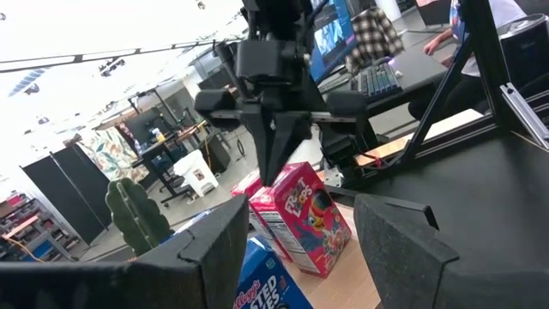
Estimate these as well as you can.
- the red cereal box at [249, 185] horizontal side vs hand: Left.
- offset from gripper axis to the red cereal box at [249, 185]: 4.6cm left, 9.7cm down.
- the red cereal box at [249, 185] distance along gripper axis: 21.9cm.
